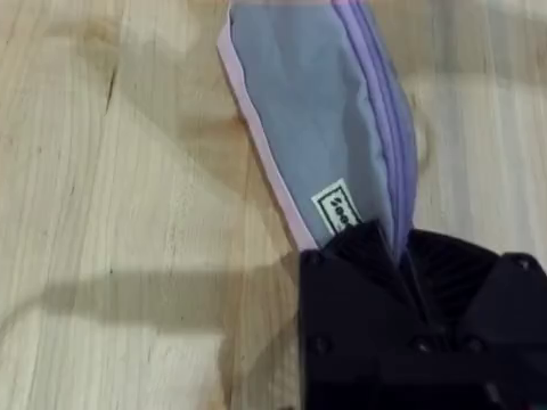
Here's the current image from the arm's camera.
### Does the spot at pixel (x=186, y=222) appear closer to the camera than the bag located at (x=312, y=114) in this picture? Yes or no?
No.

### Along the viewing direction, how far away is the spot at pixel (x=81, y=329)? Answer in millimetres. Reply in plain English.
In this image, the depth of the spot at pixel (x=81, y=329) is roughly 235 mm.

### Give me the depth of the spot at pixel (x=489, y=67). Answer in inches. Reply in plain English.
From the lens, the spot at pixel (x=489, y=67) is about 12.8 in away.

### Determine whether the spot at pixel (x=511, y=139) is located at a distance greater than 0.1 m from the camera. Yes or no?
Yes.

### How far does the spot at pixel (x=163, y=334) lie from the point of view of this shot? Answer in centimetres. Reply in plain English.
In this image, the depth of the spot at pixel (x=163, y=334) is roughly 24.0 cm.

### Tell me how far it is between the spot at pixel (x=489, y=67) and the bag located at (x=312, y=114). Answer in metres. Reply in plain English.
The distance from the spot at pixel (x=489, y=67) to the bag located at (x=312, y=114) is 0.203 m.

